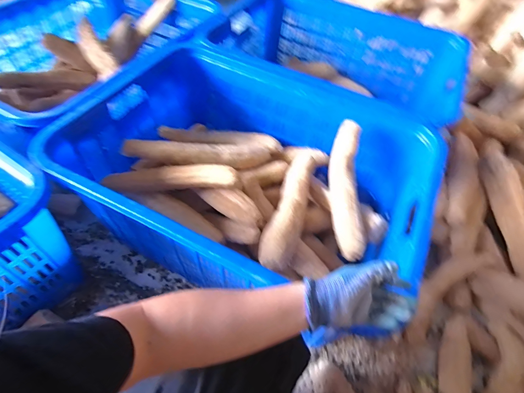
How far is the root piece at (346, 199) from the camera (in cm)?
79.1
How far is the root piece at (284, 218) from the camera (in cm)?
83.1
